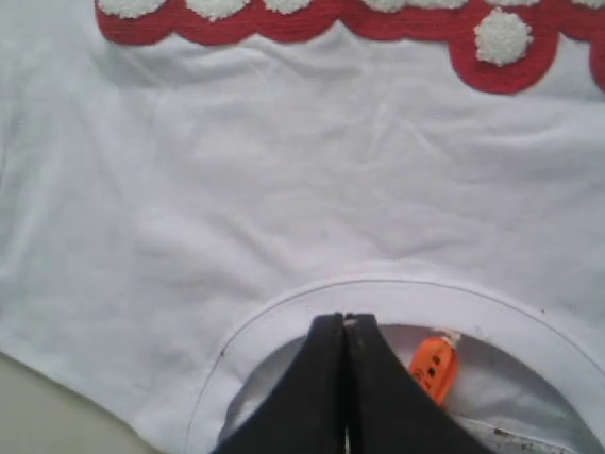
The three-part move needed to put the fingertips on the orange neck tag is three centimetres right, five centimetres down and six centimetres forward.
